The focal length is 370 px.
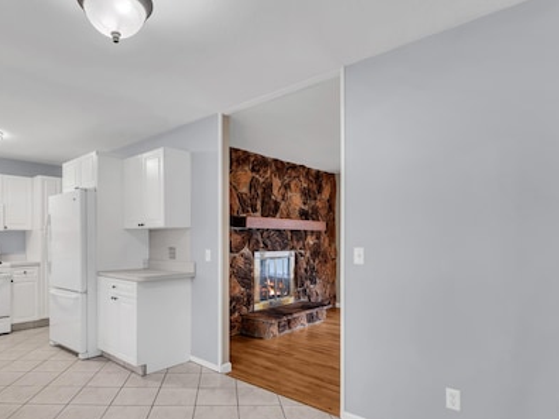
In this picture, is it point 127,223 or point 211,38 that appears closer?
point 211,38

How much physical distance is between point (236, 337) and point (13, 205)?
349cm

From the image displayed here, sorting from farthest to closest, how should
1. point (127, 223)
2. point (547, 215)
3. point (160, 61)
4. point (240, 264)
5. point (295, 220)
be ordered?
point (295, 220), point (240, 264), point (127, 223), point (160, 61), point (547, 215)

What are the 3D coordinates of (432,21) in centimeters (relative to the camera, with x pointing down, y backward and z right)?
(-100, -232, 79)

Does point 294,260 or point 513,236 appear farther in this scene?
point 294,260

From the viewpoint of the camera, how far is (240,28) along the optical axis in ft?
7.28

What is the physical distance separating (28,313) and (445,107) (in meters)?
5.12

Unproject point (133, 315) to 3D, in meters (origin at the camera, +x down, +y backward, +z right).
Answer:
(0.96, -3.13, -1.33)

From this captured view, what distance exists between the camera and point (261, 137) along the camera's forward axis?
14.6ft

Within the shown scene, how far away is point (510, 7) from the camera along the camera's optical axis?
7.33 ft

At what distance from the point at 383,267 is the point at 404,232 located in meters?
0.26

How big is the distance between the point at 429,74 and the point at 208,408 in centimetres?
261

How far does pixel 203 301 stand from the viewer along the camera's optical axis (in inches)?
137

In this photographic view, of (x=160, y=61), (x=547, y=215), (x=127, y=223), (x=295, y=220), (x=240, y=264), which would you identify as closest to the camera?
(x=547, y=215)

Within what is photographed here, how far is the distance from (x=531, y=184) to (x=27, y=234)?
5.61 metres

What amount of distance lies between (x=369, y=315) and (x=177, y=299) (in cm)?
183

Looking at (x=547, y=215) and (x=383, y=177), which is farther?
(x=383, y=177)

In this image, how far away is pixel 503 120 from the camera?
7.23ft

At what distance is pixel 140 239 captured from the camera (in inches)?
160

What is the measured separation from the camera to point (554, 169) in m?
2.06

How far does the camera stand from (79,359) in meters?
3.40

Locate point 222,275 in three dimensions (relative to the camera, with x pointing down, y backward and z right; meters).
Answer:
(0.62, -3.39, -0.55)

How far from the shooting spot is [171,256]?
12.7ft
